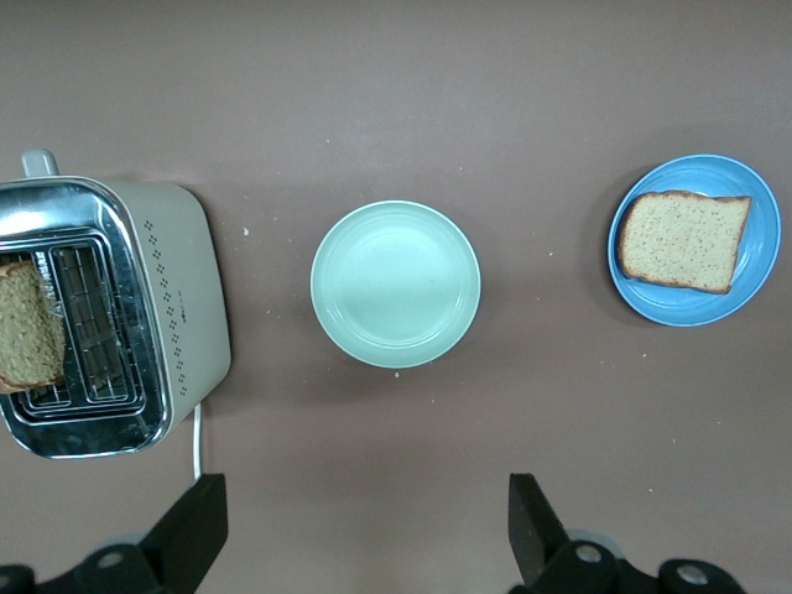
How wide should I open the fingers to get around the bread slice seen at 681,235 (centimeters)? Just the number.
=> 13.4
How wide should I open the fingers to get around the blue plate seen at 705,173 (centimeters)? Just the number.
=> 19.9
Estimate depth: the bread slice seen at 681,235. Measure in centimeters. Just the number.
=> 54.8
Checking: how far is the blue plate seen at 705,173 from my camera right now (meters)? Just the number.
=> 0.547
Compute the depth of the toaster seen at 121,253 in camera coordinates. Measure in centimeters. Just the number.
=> 39.8
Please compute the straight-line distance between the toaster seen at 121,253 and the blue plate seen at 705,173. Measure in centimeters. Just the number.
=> 61.3
